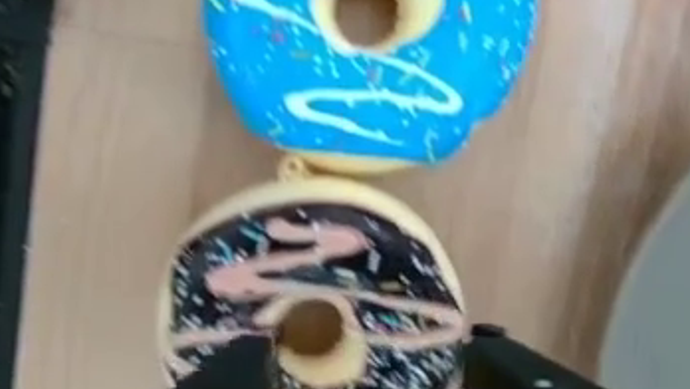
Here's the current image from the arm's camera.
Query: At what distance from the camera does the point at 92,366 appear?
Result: 7.0 in
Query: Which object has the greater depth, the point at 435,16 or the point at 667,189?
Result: the point at 667,189
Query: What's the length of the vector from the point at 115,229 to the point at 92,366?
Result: 1.6 in
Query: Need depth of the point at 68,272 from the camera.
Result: 6.9 in
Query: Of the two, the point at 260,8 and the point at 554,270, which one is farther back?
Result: the point at 554,270
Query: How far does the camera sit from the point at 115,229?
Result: 6.9 in
